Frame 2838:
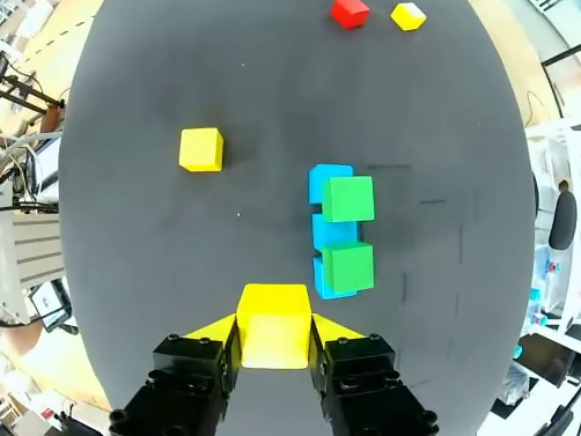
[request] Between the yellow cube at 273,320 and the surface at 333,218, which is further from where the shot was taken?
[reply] surface at 333,218
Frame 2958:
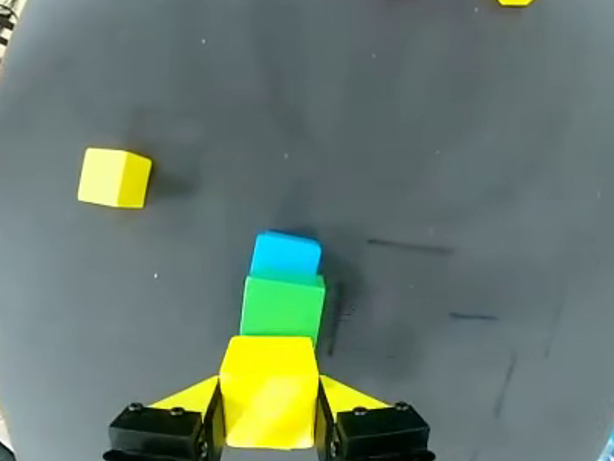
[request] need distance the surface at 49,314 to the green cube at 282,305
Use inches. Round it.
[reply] 8
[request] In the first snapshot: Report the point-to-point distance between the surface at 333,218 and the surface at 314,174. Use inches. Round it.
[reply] 2
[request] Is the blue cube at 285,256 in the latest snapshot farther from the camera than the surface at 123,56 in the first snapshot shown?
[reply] Nope
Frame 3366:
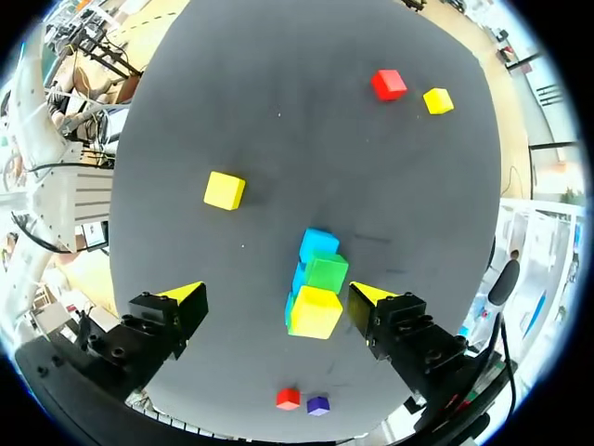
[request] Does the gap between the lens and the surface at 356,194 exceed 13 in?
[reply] Nope
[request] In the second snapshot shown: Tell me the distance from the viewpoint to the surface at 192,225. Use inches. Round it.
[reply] 7
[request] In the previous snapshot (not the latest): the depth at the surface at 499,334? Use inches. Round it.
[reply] 7
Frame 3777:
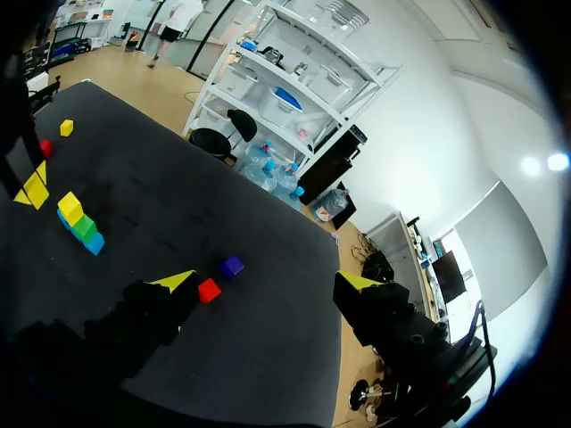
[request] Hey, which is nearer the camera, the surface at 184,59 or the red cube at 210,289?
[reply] red cube at 210,289
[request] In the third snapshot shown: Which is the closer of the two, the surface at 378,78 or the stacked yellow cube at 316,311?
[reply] stacked yellow cube at 316,311
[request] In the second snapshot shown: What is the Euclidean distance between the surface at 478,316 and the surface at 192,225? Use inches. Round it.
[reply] 7
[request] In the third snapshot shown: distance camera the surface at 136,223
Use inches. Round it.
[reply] 8
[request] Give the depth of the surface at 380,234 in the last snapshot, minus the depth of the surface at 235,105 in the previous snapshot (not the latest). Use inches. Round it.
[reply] 92
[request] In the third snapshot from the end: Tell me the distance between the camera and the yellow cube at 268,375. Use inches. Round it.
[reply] 4
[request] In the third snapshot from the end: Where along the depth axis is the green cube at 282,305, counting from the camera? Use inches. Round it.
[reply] 5
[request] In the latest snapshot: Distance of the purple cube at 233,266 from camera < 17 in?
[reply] Yep
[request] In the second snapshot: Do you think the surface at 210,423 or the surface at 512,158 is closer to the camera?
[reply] surface at 210,423
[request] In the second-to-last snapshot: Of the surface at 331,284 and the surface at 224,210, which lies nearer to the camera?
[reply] surface at 331,284
